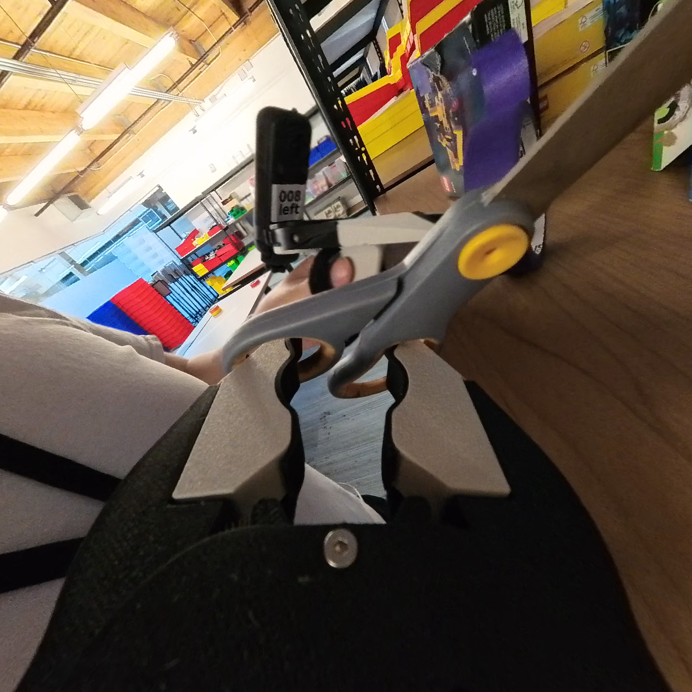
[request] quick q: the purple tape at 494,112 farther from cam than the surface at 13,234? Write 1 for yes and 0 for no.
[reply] 0
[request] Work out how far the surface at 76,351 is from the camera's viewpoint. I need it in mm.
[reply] 223 millimeters
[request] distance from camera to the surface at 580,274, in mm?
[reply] 174 millimeters
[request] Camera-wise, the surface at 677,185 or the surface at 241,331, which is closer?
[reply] the surface at 241,331
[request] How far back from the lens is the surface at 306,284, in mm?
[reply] 228 millimeters
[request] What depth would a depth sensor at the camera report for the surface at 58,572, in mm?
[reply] 148 millimeters
